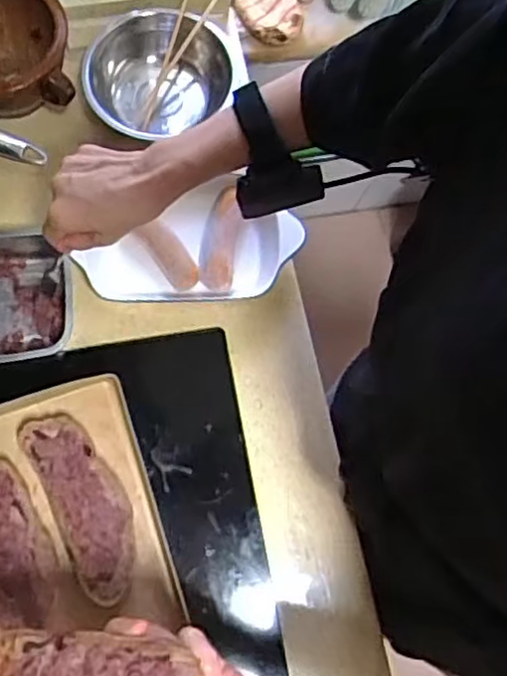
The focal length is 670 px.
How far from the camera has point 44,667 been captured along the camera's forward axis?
425mm

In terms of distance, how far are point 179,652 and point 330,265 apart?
1.11m

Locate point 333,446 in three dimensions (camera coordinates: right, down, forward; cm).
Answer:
(7.4, 9.8, 69.1)

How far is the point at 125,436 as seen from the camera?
23.01 inches

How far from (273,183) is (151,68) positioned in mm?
333

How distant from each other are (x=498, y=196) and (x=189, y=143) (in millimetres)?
229

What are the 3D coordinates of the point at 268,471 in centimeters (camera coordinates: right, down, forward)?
(1.2, 12.2, 68.9)

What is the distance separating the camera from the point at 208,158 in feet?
1.63

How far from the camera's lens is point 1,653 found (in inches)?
17.11

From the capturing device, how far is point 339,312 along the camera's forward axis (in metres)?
1.50

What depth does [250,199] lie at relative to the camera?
53.0 centimetres

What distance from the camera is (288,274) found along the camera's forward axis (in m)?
0.71

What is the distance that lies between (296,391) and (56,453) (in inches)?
10.06

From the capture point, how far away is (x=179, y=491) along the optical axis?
0.67 meters

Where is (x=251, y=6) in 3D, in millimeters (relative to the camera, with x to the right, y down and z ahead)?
(-1, -448, 848)

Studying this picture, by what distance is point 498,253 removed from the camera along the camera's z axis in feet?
1.21

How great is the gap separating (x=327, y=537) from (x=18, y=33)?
0.61 meters

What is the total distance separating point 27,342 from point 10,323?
2.7cm
